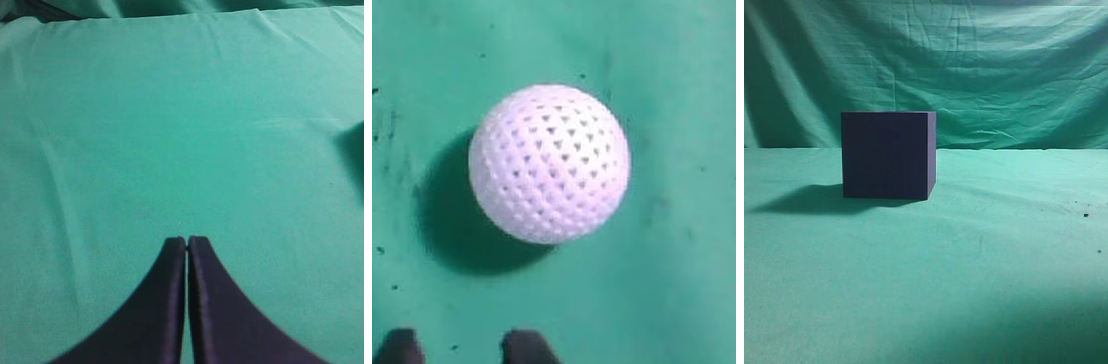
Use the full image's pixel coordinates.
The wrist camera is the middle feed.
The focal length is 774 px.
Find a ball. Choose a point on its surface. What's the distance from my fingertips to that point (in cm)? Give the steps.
Where the fingertips would meet: at (456, 323), depth ≈ 12.1 cm
Ball: at (550, 165), depth ≈ 18.2 cm
Ahead = object depth - fingertip depth = 18.2 - 12.1 = 6.1 cm
Right of the fingertips ≈ 2.1 cm
Down from the fingertips ≈ -2.4 cm
Straight-line distance = √(ahead² + right² + down²) = √(6.1² + 2.1² + (-2.4)²) = 6.9 cm
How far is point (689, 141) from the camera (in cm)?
22.0
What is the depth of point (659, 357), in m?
0.216
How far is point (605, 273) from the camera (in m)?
0.218
